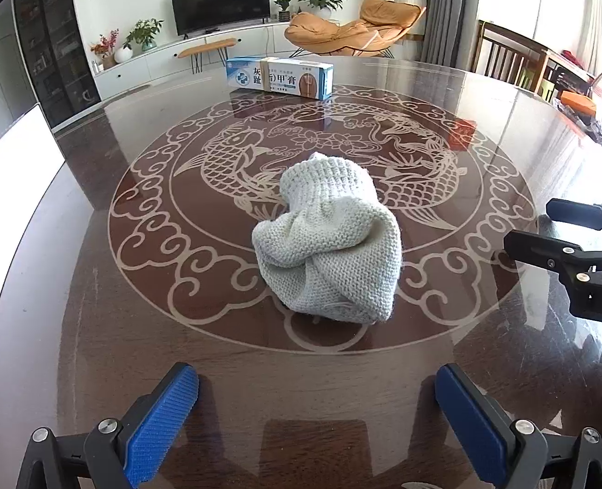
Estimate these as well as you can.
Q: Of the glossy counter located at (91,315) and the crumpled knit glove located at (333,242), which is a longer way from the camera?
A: glossy counter
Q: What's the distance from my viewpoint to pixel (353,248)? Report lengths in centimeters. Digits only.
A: 10.4
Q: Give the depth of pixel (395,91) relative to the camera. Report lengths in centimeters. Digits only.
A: 31.8
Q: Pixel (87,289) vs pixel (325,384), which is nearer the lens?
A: pixel (325,384)
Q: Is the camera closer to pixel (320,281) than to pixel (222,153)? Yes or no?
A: yes
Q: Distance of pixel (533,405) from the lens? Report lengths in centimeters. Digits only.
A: 8.6
